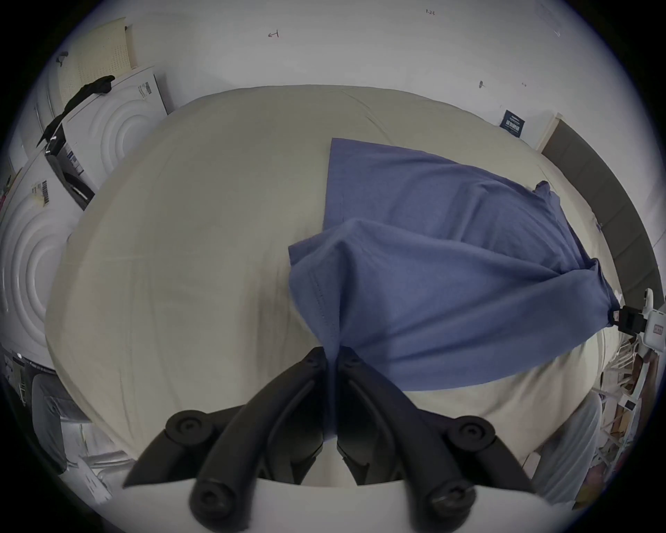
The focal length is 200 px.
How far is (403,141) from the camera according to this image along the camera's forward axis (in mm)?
301

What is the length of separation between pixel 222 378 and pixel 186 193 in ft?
0.851

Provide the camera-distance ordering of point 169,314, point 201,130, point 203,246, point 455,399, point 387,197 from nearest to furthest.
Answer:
point 455,399
point 169,314
point 203,246
point 387,197
point 201,130

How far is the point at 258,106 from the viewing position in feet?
1.294

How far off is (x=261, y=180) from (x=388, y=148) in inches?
7.88

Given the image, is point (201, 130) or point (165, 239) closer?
point (165, 239)

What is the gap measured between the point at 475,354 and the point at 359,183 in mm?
229

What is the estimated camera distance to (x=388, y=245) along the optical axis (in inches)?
6.94

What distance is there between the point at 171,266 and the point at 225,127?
0.358 m

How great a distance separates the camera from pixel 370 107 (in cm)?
39.8

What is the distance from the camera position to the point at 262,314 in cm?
16.1

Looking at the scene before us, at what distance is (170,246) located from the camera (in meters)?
0.189

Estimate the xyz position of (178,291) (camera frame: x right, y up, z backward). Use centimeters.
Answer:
(-16.3, -2.6, -16.5)

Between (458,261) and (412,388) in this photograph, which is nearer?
(412,388)

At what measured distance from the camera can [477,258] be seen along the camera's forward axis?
0.563 ft

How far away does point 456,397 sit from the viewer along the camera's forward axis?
0.418 ft

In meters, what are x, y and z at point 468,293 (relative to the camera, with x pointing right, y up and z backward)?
(0.134, -0.025, -0.165)

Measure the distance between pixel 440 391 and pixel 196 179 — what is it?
16.07 inches

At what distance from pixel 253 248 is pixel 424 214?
193 millimetres

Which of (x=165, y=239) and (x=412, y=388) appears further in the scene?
(x=165, y=239)

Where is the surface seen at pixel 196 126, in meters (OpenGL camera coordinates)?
(-0.369, 0.381, -0.355)

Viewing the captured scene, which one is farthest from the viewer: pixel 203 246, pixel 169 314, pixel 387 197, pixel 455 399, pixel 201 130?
pixel 201 130

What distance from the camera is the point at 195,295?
165 millimetres
